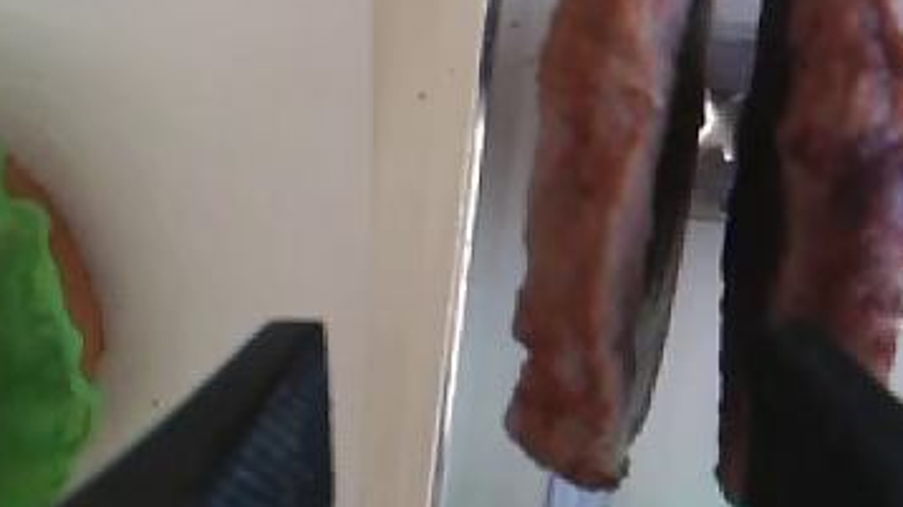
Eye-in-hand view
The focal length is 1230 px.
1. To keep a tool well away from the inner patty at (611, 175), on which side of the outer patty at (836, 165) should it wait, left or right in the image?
right
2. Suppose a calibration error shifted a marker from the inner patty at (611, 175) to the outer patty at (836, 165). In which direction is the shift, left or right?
right
